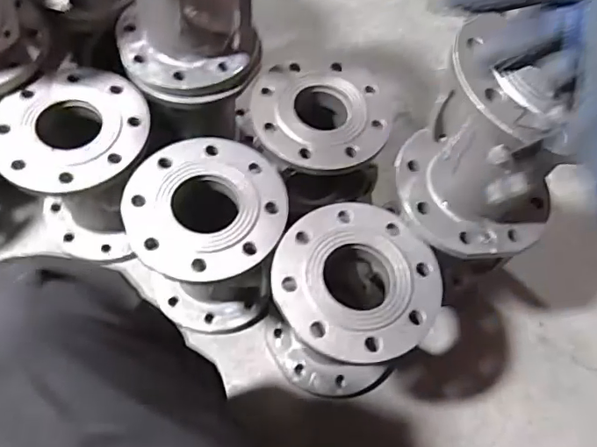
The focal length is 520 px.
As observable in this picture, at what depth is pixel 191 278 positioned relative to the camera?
0.587 meters

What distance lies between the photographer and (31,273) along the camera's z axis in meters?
0.312

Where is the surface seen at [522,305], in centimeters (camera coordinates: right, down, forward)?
(37.9, 13.9, 87.5)

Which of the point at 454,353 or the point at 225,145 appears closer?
the point at 225,145

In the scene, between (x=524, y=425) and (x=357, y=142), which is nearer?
(x=357, y=142)

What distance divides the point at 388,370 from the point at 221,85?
486 millimetres

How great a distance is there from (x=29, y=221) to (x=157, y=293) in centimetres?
25.0

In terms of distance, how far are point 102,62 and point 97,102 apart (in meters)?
0.212

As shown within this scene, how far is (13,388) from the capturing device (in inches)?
11.01

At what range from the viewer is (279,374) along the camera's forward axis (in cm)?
75.1

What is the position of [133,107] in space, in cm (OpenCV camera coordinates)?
(-21.8, -15.4, 68.6)

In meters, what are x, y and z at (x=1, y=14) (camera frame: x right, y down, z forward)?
(-0.358, -0.253, 0.625)

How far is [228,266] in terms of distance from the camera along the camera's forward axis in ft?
1.973

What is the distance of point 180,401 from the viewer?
12.69 inches

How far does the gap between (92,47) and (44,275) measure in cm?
62.5

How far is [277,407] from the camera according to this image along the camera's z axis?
73.2 centimetres

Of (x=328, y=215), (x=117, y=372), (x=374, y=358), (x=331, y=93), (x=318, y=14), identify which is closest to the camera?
(x=117, y=372)

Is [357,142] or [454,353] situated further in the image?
[454,353]

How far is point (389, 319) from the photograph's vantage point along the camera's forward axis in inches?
23.26

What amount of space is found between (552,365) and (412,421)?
0.825 ft

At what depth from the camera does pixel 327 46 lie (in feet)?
3.578

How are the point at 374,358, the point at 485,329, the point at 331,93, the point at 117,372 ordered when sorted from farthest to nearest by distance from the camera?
the point at 485,329 → the point at 331,93 → the point at 374,358 → the point at 117,372

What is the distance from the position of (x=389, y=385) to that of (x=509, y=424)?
18.8 centimetres
